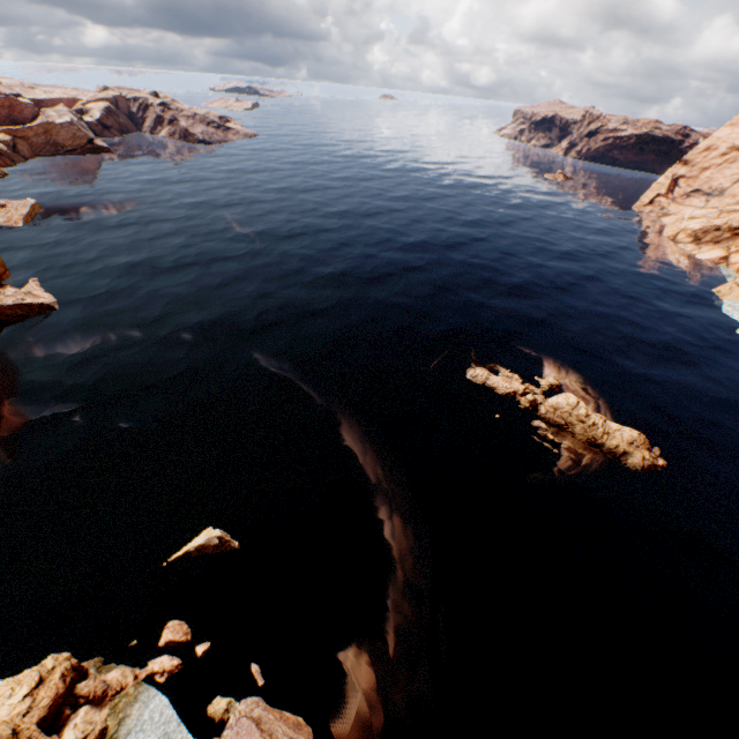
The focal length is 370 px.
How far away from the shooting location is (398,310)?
47125mm

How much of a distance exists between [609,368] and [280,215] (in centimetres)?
6076

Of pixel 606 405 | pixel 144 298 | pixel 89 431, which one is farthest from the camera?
pixel 144 298

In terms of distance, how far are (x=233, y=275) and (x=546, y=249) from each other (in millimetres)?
54225

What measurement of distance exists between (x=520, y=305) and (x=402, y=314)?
56.0ft

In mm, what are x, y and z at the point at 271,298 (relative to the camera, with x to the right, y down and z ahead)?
(-12411, -9033, 47000)

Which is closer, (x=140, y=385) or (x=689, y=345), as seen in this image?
(x=140, y=385)

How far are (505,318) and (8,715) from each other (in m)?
50.3

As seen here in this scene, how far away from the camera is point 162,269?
5081cm

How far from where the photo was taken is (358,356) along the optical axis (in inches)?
1544

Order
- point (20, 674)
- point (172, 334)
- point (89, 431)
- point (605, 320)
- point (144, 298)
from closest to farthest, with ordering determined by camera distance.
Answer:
point (20, 674)
point (89, 431)
point (172, 334)
point (144, 298)
point (605, 320)

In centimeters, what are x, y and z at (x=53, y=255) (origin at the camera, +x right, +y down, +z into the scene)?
(-4410, -1588, 5159)

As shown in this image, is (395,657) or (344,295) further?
(344,295)

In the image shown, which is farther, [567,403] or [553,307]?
[553,307]

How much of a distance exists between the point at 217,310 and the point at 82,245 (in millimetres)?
29029

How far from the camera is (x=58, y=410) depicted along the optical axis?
30.7m

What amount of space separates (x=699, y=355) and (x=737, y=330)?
1121cm

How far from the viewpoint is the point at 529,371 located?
1550 inches

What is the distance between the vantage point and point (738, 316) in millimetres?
52188

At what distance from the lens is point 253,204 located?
7462cm

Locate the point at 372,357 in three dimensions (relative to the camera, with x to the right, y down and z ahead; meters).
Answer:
(0.31, -1.29, 39.22)

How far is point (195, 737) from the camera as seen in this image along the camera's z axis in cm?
1681

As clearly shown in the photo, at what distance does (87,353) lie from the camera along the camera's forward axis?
36281 mm
